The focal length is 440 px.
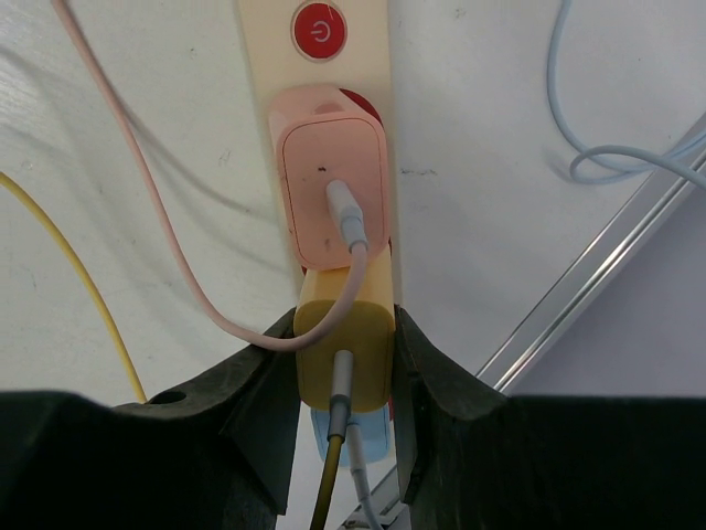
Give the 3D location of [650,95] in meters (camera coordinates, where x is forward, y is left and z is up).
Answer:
(0.212, -0.143, 0.083)

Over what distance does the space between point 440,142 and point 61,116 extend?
14.6cm

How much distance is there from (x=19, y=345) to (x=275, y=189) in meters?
0.129

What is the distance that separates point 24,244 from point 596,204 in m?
0.270

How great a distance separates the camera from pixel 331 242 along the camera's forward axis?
0.119 m

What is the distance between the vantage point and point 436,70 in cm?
17.6

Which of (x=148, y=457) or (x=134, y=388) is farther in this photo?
(x=134, y=388)

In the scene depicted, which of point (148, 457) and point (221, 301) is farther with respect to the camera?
point (221, 301)

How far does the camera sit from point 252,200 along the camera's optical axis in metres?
0.181

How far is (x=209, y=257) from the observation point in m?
0.188

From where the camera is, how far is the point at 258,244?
19.2cm

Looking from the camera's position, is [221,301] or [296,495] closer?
[296,495]

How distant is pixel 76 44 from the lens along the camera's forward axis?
13.9cm

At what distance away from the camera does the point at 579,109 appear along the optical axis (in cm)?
20.4

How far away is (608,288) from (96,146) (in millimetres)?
314

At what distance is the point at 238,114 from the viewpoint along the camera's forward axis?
6.42 inches

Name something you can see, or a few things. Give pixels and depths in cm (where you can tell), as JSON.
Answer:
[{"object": "pink cable", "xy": [156, 199]}, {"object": "power strip", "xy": [370, 50], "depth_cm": 13.6}, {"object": "pink plug", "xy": [331, 177], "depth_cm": 10.9}, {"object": "blue plug", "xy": [320, 436]}]

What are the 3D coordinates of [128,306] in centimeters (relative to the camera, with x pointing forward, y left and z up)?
(18.9, 10.2, -1.9)
